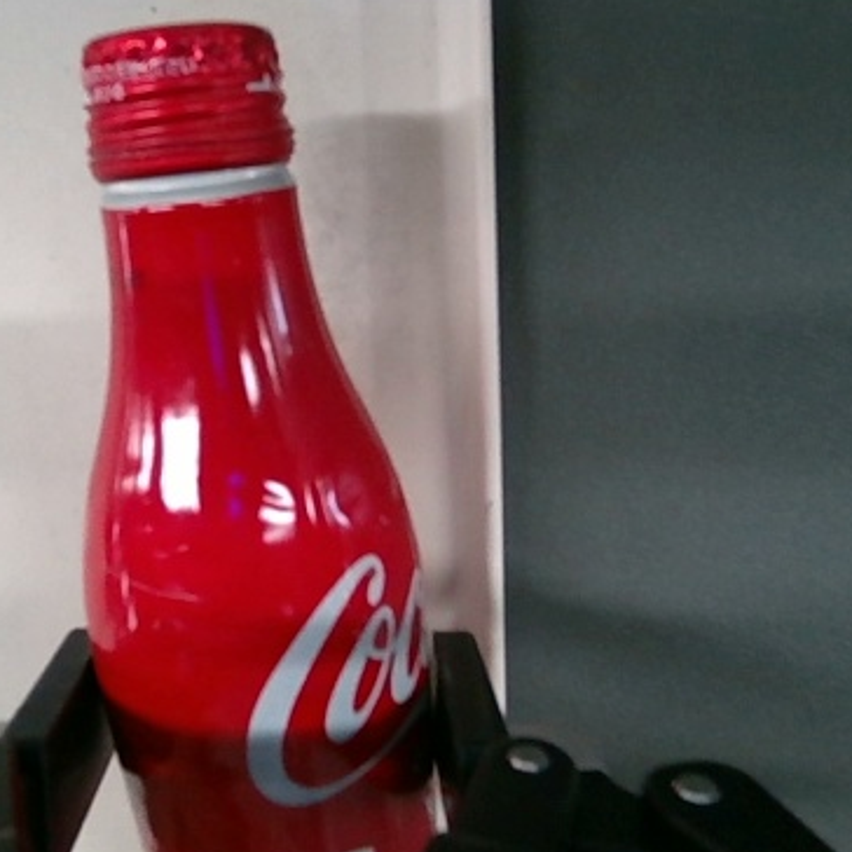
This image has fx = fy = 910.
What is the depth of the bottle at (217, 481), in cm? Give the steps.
Actual span: about 4.2 cm
Opposite edges: (89, 497), (389, 461)
Span in the image = sqrt((389 - 89)^2 + (497 - 461)^2) = 302 px
Distance from the camera = focal length * actual span / span in the image = 910 * 4.2 / 302 = 12.7 cm
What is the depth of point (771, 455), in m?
0.183
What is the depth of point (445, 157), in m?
0.183
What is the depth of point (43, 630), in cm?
20.4
